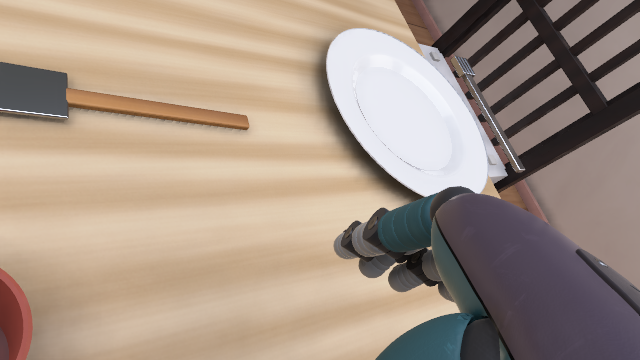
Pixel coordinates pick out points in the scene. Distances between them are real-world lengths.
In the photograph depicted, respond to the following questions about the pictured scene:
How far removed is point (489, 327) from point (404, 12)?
268.4 cm

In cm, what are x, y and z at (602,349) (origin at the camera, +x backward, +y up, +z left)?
(-7.3, -2.8, -4.6)

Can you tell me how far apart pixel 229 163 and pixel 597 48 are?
216.1 cm

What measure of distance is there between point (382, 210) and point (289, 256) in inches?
6.49

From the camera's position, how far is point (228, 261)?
0.994ft

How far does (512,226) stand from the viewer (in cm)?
10.9

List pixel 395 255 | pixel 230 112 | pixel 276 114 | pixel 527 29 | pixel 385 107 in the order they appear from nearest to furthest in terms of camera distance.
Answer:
1. pixel 395 255
2. pixel 230 112
3. pixel 276 114
4. pixel 385 107
5. pixel 527 29

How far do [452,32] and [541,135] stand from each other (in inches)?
51.50

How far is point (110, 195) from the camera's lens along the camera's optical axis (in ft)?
0.919

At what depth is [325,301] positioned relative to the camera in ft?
1.086

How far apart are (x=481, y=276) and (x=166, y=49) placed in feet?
1.112

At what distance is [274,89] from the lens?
1.370 feet

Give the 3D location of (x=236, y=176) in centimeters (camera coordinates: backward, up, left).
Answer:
(-34.2, 0.3, 6.4)

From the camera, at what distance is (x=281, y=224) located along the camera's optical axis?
34.4 cm

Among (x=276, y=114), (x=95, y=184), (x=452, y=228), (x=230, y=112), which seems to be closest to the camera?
(x=452, y=228)

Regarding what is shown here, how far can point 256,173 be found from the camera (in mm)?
355

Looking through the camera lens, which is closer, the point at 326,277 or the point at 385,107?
the point at 326,277

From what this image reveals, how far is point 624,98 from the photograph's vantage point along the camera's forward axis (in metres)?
0.836

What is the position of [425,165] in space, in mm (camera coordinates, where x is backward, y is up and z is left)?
(-487, 16, -116)

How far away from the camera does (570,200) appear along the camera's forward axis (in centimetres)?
208.3

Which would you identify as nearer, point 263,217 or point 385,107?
point 263,217

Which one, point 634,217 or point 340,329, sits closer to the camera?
point 340,329

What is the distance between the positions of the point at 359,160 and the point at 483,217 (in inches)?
12.66
